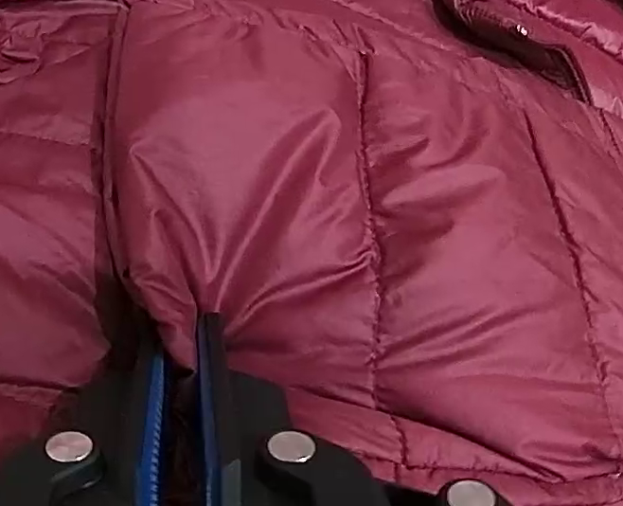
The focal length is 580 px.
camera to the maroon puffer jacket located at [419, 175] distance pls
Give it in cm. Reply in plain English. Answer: Relative to the camera, the maroon puffer jacket located at [419, 175] sits at a depth of 16.6 centimeters.
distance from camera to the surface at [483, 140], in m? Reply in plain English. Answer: The surface at [483, 140] appears at a camera distance of 0.190 meters.
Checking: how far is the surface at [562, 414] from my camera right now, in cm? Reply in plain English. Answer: Looking through the camera, the surface at [562, 414] is about 14.0 centimeters away.
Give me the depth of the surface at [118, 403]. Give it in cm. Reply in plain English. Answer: The surface at [118, 403] is at a depth of 8.9 centimeters.
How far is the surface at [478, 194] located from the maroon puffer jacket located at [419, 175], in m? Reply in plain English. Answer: Between the surface at [478, 194] and the maroon puffer jacket located at [419, 175], the distance is 0.021 meters.
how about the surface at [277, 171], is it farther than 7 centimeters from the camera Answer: yes
